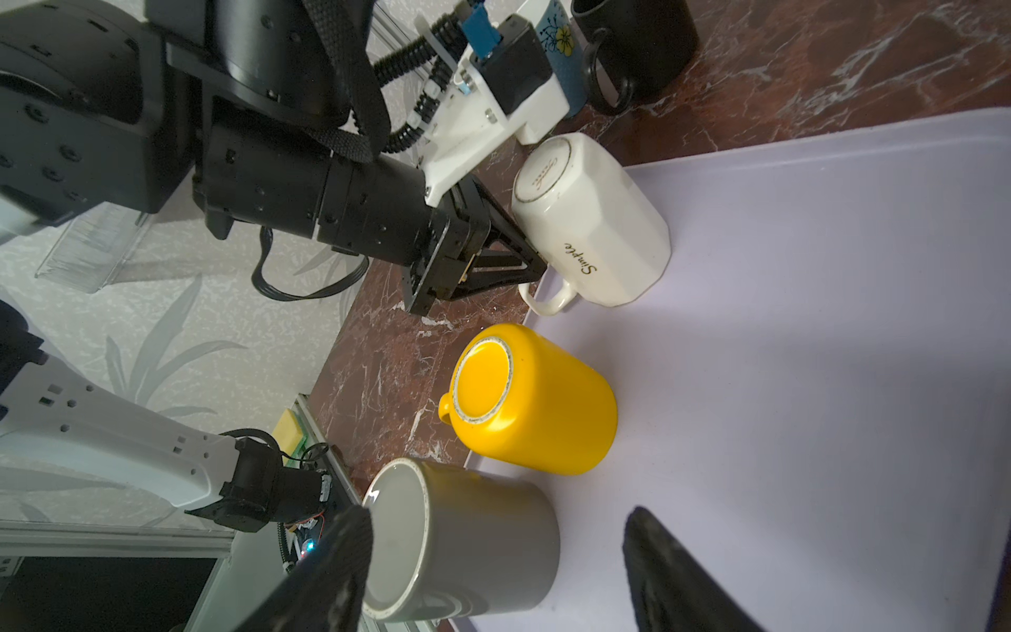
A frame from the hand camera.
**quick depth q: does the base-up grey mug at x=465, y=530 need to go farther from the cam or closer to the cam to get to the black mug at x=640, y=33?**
farther

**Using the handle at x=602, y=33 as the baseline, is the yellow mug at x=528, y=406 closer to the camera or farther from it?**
closer

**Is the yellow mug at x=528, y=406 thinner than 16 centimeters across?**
yes

